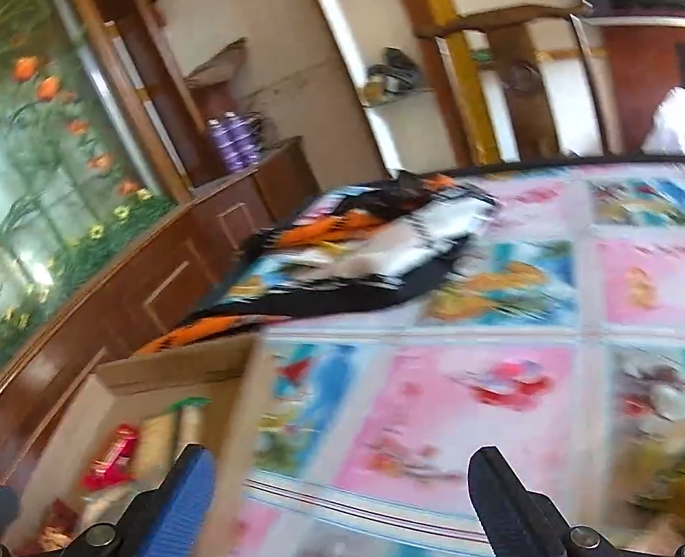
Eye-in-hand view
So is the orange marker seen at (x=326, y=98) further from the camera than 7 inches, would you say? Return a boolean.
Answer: not in frame
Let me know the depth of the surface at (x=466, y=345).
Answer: roughly 11.1 inches
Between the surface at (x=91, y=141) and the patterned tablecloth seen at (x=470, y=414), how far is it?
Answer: roughly 54.3 inches
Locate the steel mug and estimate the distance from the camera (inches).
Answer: steel mug not found
